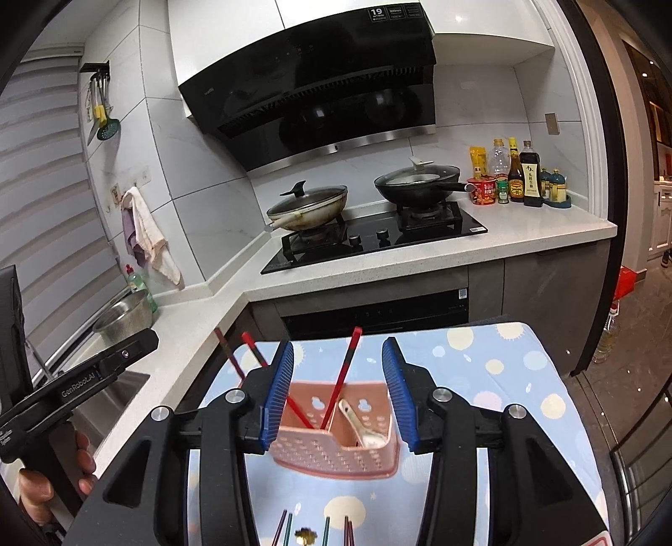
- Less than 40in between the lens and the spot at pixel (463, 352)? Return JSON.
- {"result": true}
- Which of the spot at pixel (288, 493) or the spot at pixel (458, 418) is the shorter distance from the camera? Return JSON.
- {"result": "spot at pixel (458, 418)"}
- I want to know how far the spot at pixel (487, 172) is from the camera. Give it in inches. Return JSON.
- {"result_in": 38.9}
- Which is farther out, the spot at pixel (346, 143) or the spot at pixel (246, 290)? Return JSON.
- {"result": "spot at pixel (346, 143)"}
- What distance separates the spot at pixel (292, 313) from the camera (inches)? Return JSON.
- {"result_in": 32.1}
